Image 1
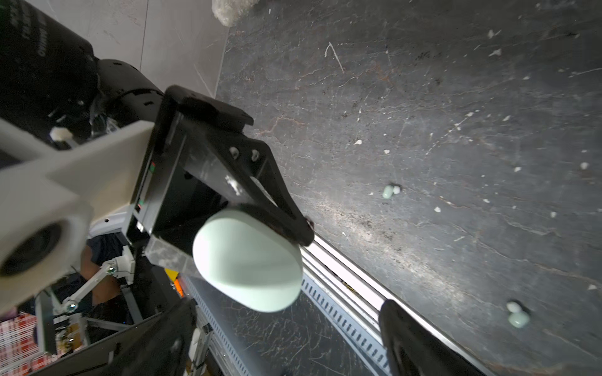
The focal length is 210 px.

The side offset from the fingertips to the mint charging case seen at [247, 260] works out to 19 mm left.
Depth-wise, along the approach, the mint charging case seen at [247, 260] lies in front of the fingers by 16 mm.
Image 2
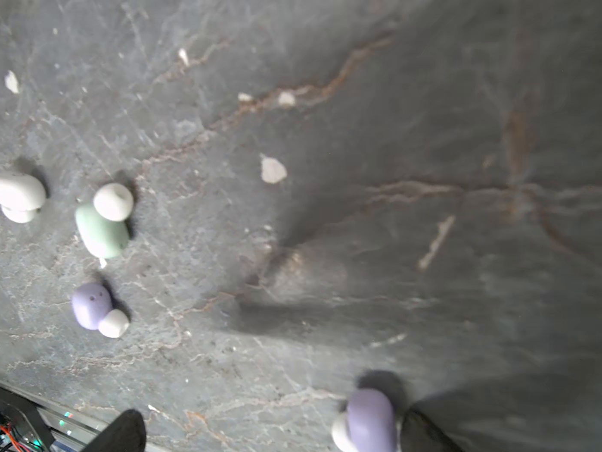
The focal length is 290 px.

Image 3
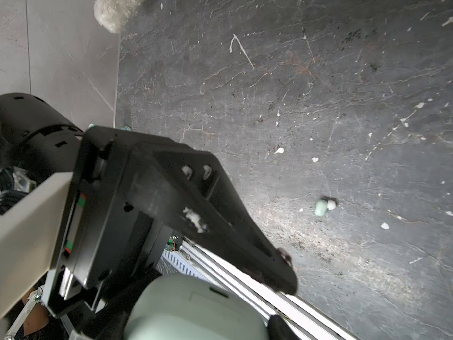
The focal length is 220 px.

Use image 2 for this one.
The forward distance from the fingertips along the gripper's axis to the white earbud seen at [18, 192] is 60 mm.
